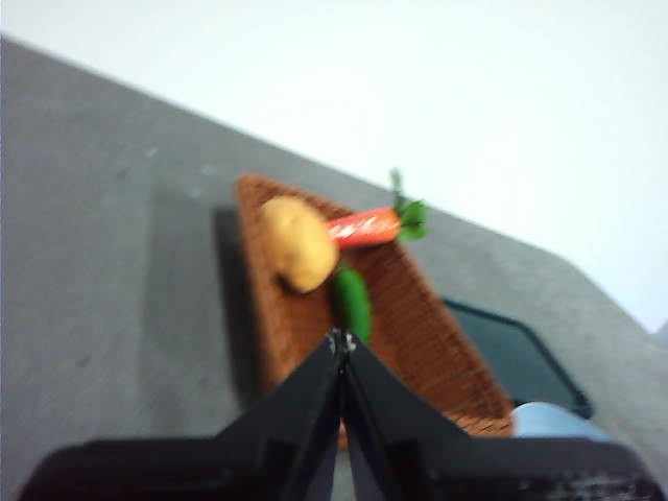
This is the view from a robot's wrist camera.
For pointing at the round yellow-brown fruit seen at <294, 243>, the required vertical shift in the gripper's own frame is down.
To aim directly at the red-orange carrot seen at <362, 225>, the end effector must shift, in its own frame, down.
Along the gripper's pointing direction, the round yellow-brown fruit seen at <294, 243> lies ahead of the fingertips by 0.27 metres.
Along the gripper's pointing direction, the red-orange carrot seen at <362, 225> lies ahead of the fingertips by 0.36 metres.
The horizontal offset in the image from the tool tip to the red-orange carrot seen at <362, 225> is 0.02 metres right.
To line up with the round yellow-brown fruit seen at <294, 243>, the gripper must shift left.
